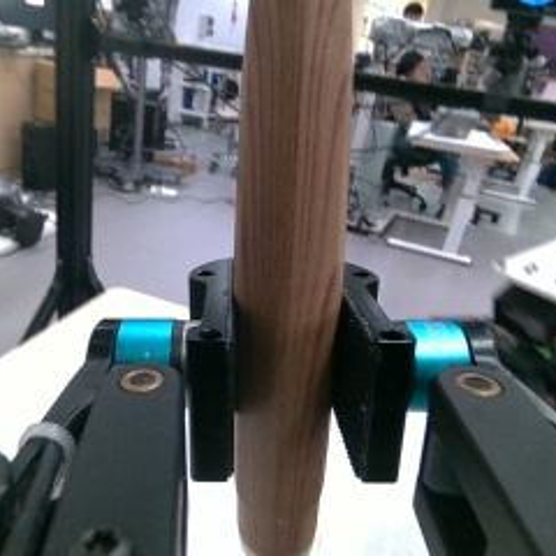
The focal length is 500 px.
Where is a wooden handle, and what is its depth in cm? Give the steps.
Pixel: (293, 186)
Edges: (235, 274), (342, 279)
Size in pixels = √((342 - 235)² + (279 - 274)²) = 107 px
Real size ≈ 1.8 cm
Distance = focal length · real size / size in pixels = 500 · 1.8 / 107 = 8.4 cm
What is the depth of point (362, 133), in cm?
319.0
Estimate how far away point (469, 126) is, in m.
2.959
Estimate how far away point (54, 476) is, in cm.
6.1
